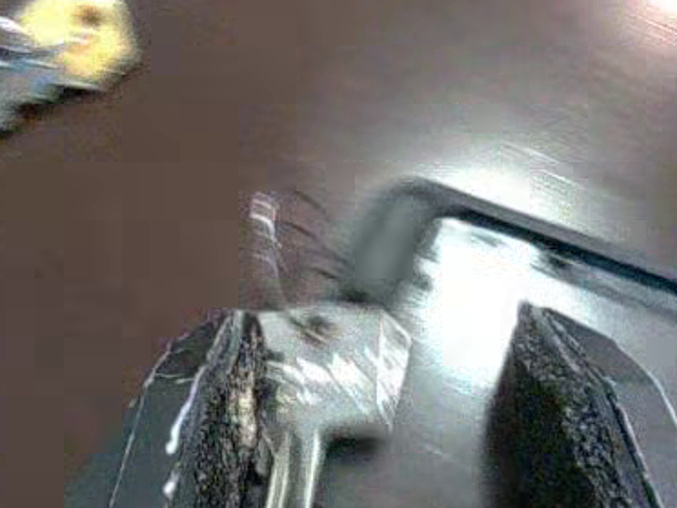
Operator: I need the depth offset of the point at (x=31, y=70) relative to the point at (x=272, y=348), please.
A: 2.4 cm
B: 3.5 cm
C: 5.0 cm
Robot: C
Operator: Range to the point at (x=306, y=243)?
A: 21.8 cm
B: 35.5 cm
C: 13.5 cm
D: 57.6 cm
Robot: C
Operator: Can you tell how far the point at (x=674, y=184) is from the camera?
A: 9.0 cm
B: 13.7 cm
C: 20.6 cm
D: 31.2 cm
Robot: B
